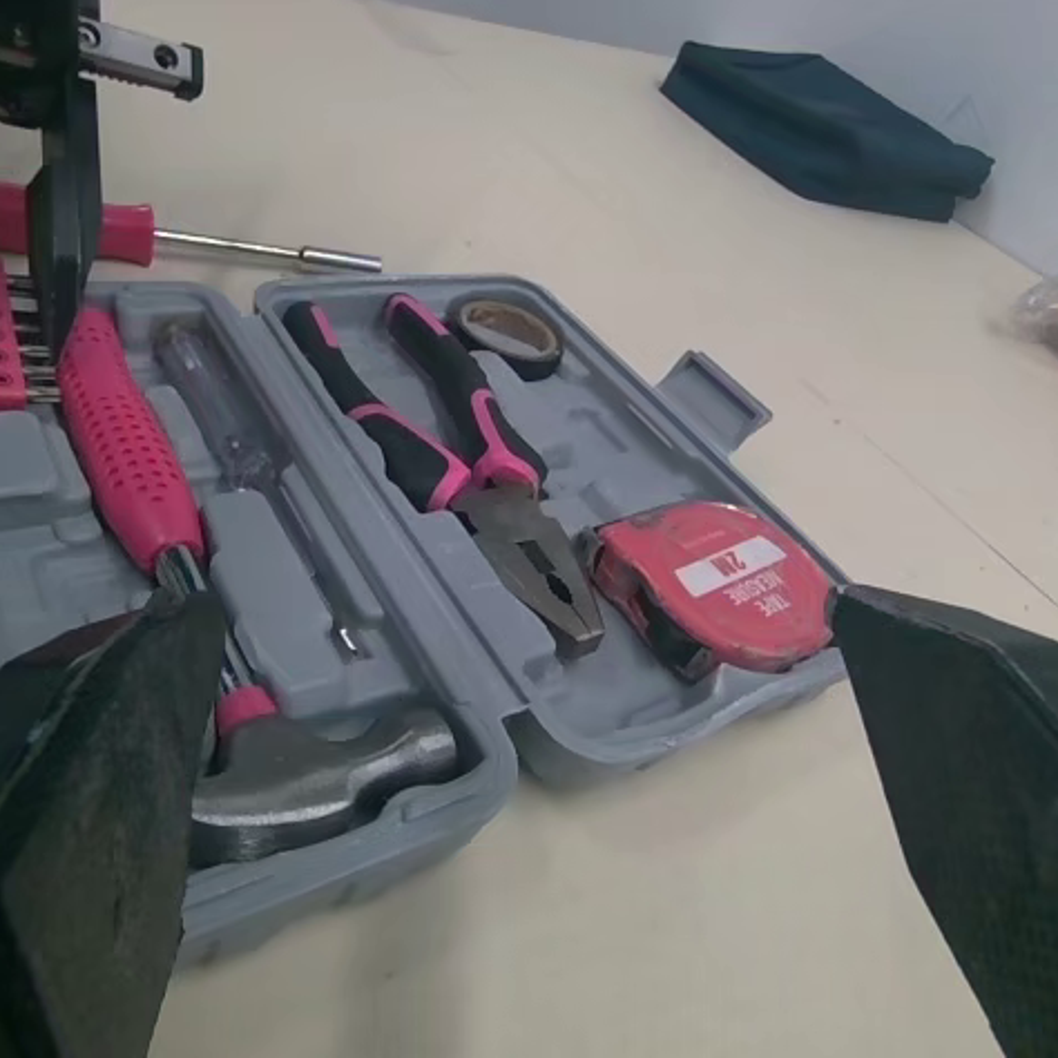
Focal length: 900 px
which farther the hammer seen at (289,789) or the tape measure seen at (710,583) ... the tape measure
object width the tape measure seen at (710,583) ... 63mm
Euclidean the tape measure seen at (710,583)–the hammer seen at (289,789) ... 124mm
